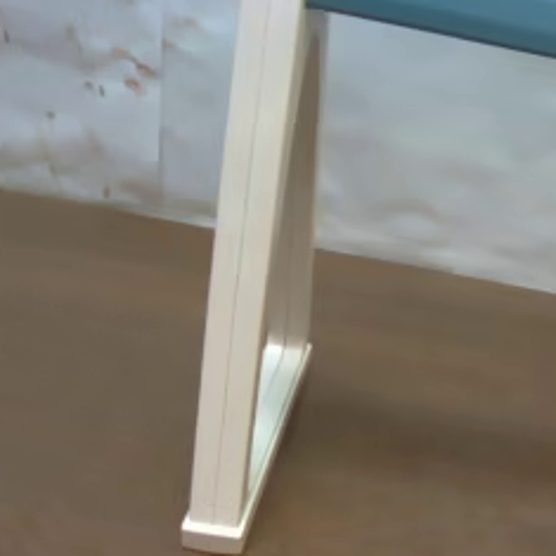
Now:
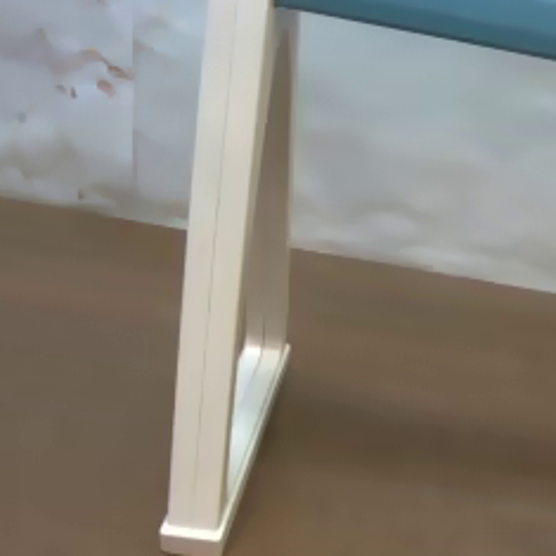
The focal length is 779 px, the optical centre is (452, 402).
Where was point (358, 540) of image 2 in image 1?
[377, 540]
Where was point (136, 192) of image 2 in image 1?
[161, 190]
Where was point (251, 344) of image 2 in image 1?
[274, 342]
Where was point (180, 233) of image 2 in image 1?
[207, 230]
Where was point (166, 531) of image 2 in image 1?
[187, 526]
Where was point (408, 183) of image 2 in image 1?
[431, 185]
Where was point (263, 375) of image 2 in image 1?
[285, 373]
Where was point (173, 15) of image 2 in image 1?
[202, 15]
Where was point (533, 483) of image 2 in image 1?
[552, 488]
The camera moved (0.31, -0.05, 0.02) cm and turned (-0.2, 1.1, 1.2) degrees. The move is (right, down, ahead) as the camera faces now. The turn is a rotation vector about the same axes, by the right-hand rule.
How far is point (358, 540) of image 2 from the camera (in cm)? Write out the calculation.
In image 1: (377, 540)
Lens distortion: small
Without the rotation = (377, 540) rotated by (0.2, -1.1, -1.2) degrees = (365, 539)
Shift in x = 365 - 358 = 7 px, too small to triangulate
Depth: about 35.5 cm
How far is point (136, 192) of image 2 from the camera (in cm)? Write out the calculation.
In image 1: (161, 190)
Lens distortion: small
Without the rotation = (161, 190) rotated by (0.2, -1.1, -1.2) degrees = (139, 192)
Shift in x = 139 - 136 = 3 px, too small to triangulate
Depth: about 59.7 cm
